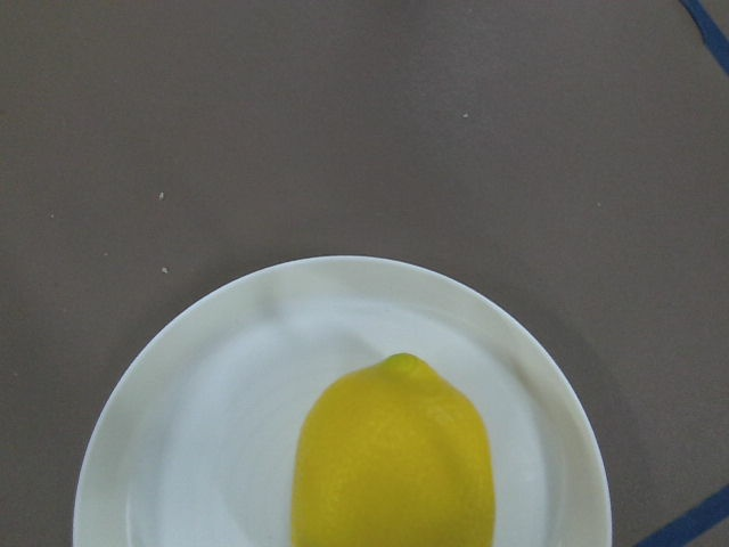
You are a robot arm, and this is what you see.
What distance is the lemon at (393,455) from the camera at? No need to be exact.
Approx. 164 mm.
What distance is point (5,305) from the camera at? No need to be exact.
Approx. 207 mm.
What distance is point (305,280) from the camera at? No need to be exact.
Approx. 190 mm.
